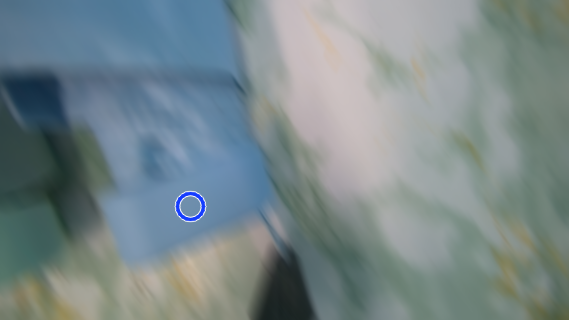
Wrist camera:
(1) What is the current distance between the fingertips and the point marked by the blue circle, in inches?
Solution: roughly 2 in
